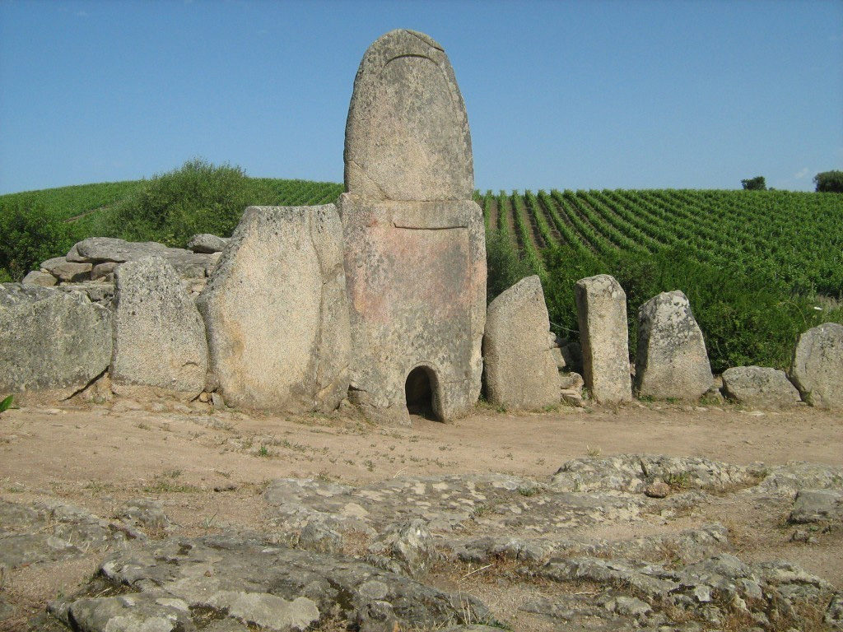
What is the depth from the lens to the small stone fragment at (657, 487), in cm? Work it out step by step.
Opposite edges: (644, 490), (670, 490)
Real span across the view ≈ 22.5 cm
Span in the image = 670 - 644 = 26 px
Focal length ≈ 820 px
Distance = focal length * real span / span in the image = 820 * 22.5 / 26 = 709.6 cm
